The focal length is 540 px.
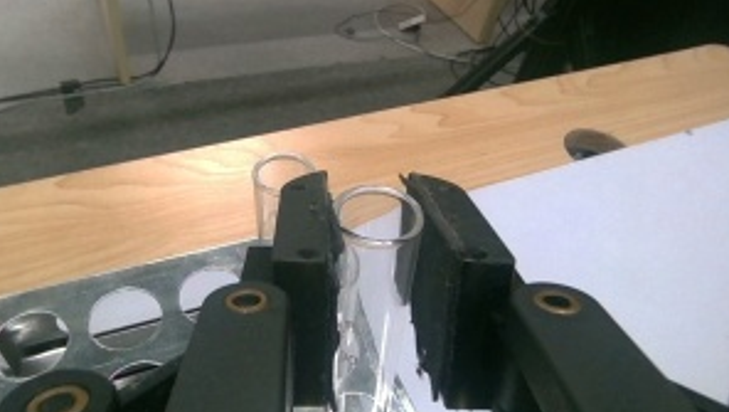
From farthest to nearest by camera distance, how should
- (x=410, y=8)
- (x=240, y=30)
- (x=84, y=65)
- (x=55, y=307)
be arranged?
(x=410, y=8) → (x=240, y=30) → (x=84, y=65) → (x=55, y=307)

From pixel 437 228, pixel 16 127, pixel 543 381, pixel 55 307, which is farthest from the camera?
pixel 16 127

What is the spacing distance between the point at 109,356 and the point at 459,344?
3.51 inches

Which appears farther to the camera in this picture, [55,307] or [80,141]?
[80,141]

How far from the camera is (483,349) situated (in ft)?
0.28

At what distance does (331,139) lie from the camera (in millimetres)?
350

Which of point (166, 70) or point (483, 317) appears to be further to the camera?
point (166, 70)

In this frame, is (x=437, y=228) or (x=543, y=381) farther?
(x=437, y=228)

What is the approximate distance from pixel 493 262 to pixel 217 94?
4.859ft

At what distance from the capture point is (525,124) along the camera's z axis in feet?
1.30

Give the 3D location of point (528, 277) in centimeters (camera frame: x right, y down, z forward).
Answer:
(7.9, 3.5, 26.8)

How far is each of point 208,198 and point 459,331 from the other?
0.24 metres

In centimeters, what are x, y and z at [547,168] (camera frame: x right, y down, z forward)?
(11.9, -2.4, 36.4)

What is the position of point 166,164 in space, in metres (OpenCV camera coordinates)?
(-0.118, -0.025, 0.309)

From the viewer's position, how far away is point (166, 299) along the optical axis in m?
0.14

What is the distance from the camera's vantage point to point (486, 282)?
0.264 ft

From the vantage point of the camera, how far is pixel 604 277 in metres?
0.28

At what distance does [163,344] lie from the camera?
0.13 m

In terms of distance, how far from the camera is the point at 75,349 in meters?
0.13

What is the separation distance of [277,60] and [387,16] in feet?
1.69

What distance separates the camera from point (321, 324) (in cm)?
8.1

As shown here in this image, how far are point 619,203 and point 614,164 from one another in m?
0.04

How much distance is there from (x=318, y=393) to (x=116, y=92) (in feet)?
4.96
